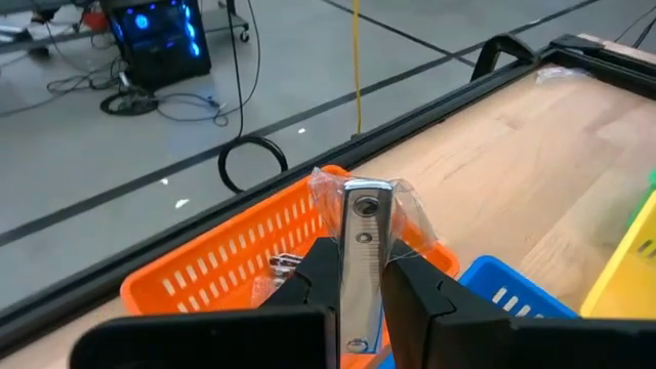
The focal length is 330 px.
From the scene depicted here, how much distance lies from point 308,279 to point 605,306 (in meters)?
0.260

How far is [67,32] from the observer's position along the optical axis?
206.6cm

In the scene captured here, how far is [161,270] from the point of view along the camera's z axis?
0.611ft

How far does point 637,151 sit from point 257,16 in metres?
3.151

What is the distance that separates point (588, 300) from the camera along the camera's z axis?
176mm

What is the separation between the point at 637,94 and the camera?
1.481 ft

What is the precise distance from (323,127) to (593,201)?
1577 millimetres

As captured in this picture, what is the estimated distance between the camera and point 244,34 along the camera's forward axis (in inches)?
99.71

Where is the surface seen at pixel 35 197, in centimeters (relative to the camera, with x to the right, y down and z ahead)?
(-128.3, 4.1, 142.7)

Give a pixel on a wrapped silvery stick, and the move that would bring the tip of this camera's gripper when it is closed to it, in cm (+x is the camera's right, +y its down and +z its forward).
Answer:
[364, 241], offset (-0.2, -0.6, -2.5)

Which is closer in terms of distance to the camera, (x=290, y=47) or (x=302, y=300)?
(x=302, y=300)

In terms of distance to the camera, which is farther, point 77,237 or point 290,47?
point 290,47

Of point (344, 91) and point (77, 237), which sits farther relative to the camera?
point (344, 91)

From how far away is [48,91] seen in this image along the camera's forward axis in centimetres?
201.2

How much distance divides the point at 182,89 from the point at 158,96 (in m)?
0.149

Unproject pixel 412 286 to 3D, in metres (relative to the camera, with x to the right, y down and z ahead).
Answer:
(0.017, 0.021, 0.070)

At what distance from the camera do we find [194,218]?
253mm

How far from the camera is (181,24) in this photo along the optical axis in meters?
1.967
